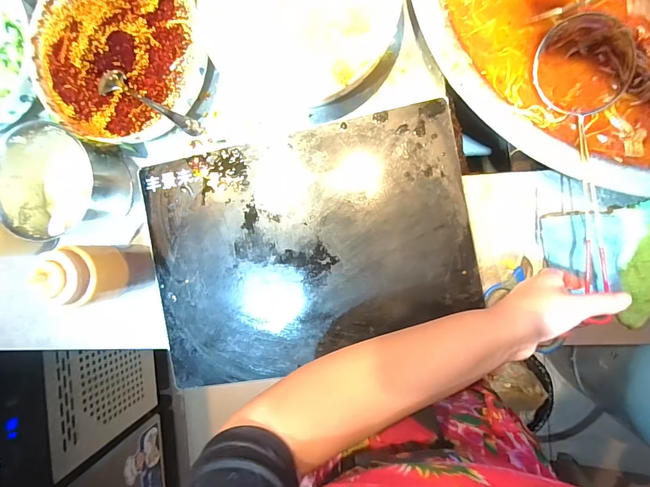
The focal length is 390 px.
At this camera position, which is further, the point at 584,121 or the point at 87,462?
the point at 87,462

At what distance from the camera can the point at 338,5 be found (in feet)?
1.396

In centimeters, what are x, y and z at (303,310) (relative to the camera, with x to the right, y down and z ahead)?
(-2.8, 8.3, 47.5)

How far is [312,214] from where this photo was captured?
472 millimetres

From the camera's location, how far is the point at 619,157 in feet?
1.361

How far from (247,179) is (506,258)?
1.081 ft

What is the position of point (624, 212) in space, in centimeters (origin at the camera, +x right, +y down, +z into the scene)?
(32.4, -3.3, 43.4)

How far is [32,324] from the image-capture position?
0.566 meters

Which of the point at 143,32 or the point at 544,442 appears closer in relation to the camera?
the point at 143,32

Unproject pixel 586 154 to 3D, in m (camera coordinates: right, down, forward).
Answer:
(0.269, -0.092, 0.411)

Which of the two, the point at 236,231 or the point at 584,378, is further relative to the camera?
the point at 584,378

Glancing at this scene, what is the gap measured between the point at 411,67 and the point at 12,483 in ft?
3.256

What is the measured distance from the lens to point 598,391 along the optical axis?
33.73 inches

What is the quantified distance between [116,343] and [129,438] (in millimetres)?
264

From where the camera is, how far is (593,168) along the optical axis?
408mm

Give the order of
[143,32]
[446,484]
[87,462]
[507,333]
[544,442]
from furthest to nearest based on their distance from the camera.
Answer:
[544,442], [87,462], [143,32], [507,333], [446,484]

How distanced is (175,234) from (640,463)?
151.9 centimetres

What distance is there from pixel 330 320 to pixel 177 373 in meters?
0.219

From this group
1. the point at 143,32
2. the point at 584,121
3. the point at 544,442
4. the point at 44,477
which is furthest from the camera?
the point at 544,442

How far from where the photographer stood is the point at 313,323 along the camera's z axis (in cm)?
47.4

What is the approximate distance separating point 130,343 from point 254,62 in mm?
934

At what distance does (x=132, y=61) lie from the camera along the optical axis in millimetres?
475

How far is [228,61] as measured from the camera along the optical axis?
1.524ft
